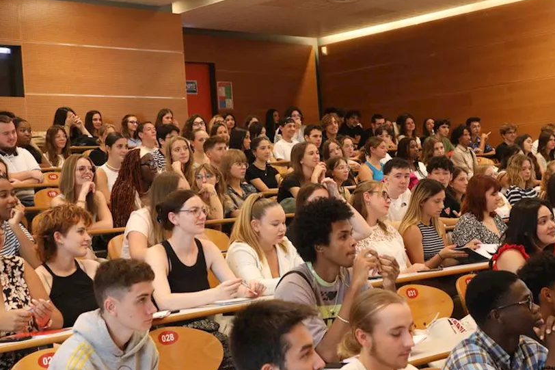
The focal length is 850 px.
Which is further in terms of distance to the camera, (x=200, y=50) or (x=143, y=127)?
(x=200, y=50)

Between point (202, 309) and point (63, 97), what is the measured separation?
7608mm

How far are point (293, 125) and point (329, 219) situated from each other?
285 inches

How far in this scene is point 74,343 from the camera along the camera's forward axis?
2.72 meters

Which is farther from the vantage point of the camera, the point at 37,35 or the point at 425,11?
the point at 425,11

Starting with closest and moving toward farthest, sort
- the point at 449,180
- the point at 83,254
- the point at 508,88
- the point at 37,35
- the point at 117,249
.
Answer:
the point at 83,254 → the point at 117,249 → the point at 449,180 → the point at 37,35 → the point at 508,88

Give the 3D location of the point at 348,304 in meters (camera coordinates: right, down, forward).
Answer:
(0.26, 0.44, 3.15)

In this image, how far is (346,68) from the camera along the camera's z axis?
15754 mm

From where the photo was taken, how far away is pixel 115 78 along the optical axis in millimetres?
11542

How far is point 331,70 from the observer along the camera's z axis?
1607 centimetres

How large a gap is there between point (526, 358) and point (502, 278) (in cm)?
28

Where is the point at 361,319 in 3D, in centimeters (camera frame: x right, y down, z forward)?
(25, 40, 258)

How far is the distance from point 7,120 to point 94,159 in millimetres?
1994

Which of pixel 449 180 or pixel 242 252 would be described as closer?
pixel 242 252

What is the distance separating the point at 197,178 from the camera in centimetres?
675

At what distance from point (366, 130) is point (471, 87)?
6.08 ft

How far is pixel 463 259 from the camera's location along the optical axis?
556cm

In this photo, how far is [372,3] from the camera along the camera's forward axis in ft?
42.2

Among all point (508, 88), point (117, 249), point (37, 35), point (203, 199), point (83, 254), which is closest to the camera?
point (83, 254)

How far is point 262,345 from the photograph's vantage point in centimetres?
209

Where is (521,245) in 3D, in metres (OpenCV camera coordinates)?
(1.33, 0.33, 4.70)

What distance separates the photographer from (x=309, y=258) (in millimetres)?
3552

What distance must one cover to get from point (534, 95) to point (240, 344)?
1192 cm
